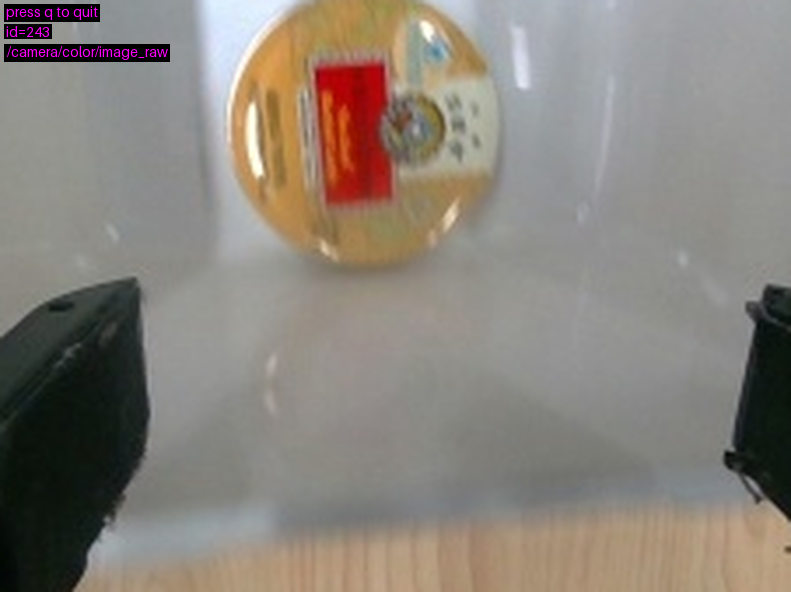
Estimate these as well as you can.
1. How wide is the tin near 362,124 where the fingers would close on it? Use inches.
2.8 inches
